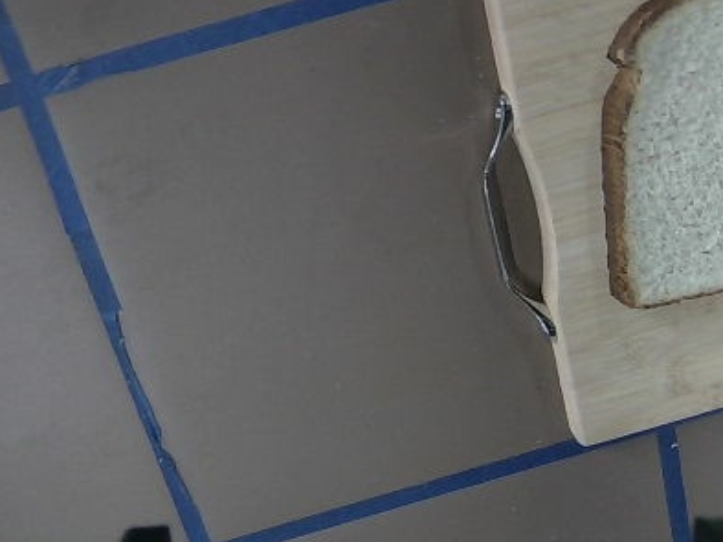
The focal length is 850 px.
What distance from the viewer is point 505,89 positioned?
1.137ft

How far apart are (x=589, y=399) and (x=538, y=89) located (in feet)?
0.490

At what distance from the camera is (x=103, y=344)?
0.382 m

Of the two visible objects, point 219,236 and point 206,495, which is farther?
point 206,495

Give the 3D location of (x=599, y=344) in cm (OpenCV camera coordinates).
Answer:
(10.9, 3.3, 39.2)

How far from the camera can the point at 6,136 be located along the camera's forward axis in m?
0.344

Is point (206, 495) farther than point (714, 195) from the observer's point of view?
Yes

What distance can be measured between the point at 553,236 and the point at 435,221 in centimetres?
5.1

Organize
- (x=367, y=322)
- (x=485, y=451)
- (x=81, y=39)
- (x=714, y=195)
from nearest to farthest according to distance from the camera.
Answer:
(x=81, y=39), (x=714, y=195), (x=367, y=322), (x=485, y=451)

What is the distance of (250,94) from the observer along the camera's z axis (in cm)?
34.8

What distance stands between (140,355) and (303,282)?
8.1 centimetres

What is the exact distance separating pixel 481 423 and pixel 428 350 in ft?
0.161

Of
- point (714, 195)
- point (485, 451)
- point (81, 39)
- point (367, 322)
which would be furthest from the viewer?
point (485, 451)

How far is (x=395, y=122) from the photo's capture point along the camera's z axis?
1.178ft

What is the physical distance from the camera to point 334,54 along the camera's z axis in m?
0.346

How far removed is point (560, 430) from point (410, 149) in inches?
6.42

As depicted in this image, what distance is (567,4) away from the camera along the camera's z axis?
334 mm

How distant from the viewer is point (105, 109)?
345 mm

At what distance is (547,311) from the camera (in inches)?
15.32

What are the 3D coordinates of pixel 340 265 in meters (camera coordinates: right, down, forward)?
(-0.009, -0.003, 0.380)

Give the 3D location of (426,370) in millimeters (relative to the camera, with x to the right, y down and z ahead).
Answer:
(31, 46, 404)

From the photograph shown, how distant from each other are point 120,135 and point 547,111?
0.176 metres

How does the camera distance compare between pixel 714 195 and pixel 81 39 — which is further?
pixel 714 195
